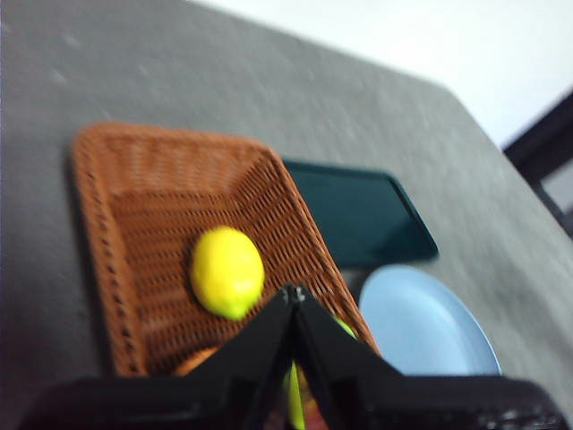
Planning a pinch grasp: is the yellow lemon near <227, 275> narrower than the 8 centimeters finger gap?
yes

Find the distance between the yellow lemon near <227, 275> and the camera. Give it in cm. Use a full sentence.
Along the camera's viewing axis, the yellow lemon near <227, 275> is 30.6 centimeters out.

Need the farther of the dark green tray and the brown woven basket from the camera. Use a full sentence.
Of the dark green tray and the brown woven basket, the one sitting further away is the dark green tray.

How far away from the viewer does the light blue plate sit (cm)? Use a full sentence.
Measured from the camera, the light blue plate is 47.9 centimeters away.

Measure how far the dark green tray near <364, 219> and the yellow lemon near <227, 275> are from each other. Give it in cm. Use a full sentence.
The dark green tray near <364, 219> and the yellow lemon near <227, 275> sit about 28.4 centimeters from each other.

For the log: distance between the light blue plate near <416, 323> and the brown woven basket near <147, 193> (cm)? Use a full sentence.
A straight line from the light blue plate near <416, 323> to the brown woven basket near <147, 193> would be 33.3 centimeters long.

